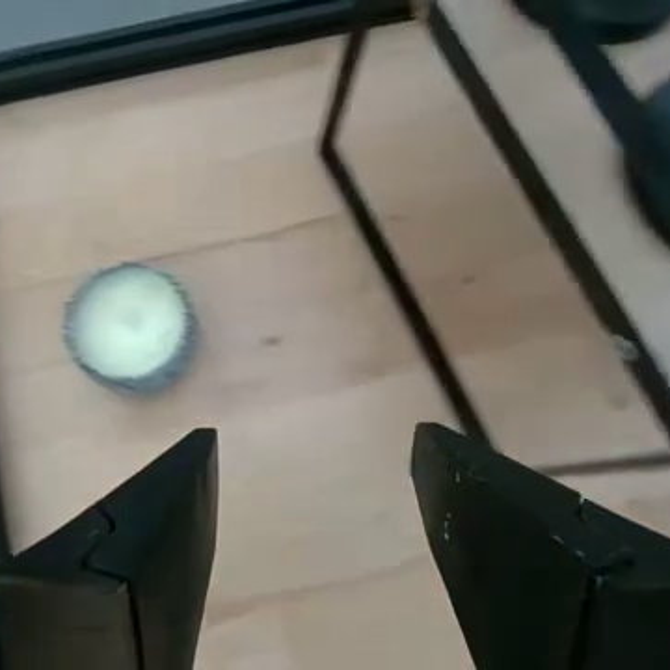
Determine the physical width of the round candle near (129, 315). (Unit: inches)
about 2.5 inches
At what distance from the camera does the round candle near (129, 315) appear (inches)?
about 11.4 inches
